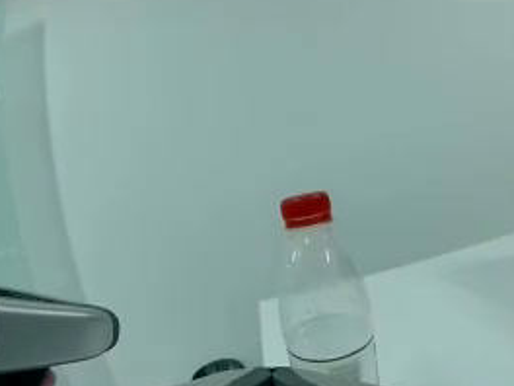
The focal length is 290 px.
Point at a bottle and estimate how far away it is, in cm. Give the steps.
Pixel: (324, 293)
Endpoints: (278, 297), (364, 284)
Size in the image = √((364 − 278)² + (297 − 284)²) = 87 px
Actual size ≈ 5.7 cm
Depth = focal length × actual size / size in the image = 290 × 5.7 / 87 = 19.0 cm
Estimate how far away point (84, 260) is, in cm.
122.6
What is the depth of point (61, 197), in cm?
119.6
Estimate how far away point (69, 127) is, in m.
1.182
